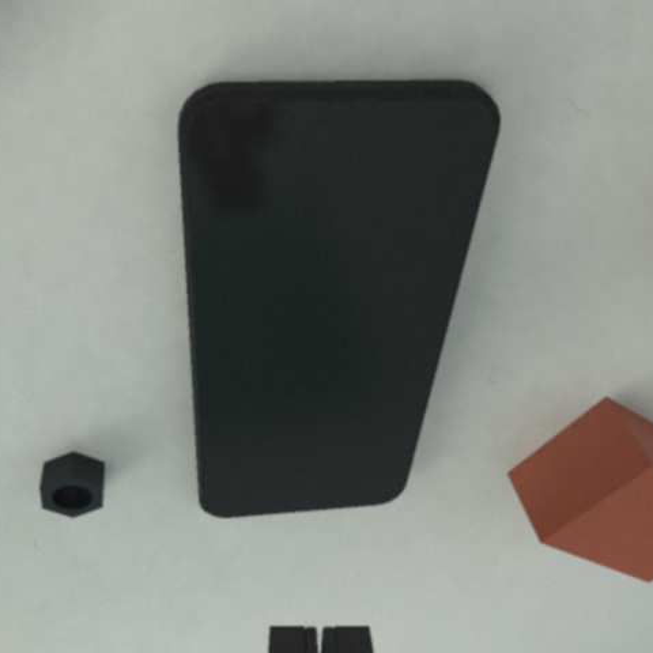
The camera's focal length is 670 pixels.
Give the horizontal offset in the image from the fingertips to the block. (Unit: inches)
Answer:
right: 4.1
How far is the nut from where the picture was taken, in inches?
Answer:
8.3
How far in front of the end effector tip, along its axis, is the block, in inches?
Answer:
3.1
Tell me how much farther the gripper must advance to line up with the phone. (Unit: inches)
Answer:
3.2
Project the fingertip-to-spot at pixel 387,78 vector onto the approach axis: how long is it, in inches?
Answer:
3.5
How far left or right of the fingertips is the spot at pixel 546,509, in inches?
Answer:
right: 3.4
